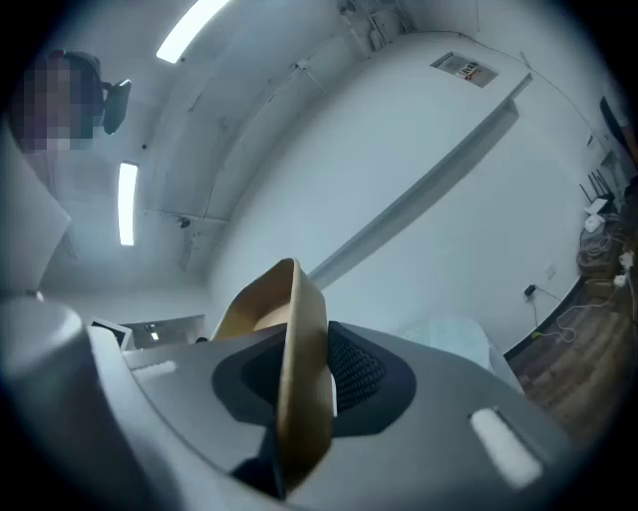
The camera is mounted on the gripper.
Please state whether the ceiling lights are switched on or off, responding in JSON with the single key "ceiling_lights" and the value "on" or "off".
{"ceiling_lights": "on"}

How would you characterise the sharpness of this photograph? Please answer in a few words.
Somewhat soft and slightly blurry

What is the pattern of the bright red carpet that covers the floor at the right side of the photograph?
The floor at the right is not covered by a red carpet; it is brown and has a wood-like appearance.

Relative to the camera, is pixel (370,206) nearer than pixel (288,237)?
Yes.

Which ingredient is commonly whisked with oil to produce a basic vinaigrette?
Vinegar

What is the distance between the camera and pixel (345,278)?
Around 128 centimetres.

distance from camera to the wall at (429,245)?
Around 92 centimetres.

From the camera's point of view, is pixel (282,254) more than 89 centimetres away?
Yes.

